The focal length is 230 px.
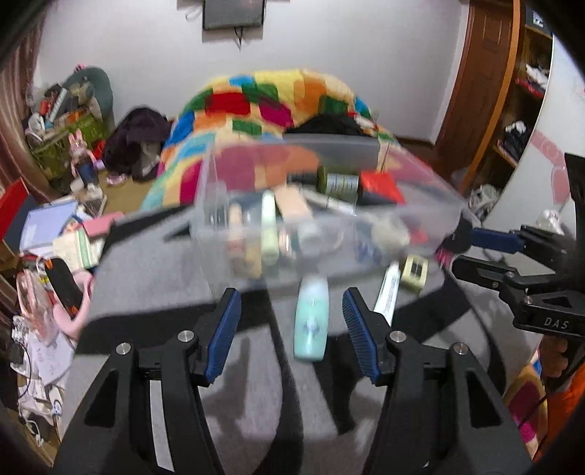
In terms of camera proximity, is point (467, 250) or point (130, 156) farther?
point (130, 156)

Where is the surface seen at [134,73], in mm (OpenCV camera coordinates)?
(-1125, -1151, 968)

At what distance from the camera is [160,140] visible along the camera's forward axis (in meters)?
0.684

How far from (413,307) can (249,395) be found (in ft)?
0.510

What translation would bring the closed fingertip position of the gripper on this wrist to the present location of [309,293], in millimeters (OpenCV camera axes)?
(13, 10, 41)

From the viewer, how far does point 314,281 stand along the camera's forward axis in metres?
0.183

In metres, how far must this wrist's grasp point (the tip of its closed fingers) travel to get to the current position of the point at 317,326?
0.041

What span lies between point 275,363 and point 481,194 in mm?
1687

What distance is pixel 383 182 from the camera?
0.289 metres

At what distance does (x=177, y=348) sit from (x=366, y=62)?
203.8cm

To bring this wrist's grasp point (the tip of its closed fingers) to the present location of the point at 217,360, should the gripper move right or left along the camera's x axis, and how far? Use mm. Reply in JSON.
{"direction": "left", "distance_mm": 28}

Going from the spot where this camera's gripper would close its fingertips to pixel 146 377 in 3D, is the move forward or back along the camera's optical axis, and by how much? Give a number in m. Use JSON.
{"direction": "back", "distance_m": 0.073}

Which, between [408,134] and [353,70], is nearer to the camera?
[353,70]

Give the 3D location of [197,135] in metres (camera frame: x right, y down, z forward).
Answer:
(-0.284, -0.300, 0.582)

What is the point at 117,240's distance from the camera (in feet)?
0.688

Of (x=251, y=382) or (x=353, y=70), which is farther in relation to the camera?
(x=353, y=70)

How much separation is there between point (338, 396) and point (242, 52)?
1766mm

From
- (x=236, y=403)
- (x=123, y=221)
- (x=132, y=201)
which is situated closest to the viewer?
(x=236, y=403)

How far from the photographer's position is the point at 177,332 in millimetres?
147

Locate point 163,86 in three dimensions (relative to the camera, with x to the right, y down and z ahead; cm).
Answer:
(-92.8, -107.5, 114.6)

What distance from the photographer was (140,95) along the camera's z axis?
3.653 ft

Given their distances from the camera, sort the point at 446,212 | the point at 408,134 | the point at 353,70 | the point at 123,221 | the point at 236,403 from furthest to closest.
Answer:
the point at 408,134, the point at 353,70, the point at 123,221, the point at 446,212, the point at 236,403

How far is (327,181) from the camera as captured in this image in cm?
26.3

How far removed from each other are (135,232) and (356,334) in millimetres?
258

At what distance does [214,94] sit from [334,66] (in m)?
1.240

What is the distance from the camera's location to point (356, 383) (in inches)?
5.11

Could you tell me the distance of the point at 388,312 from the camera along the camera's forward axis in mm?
161
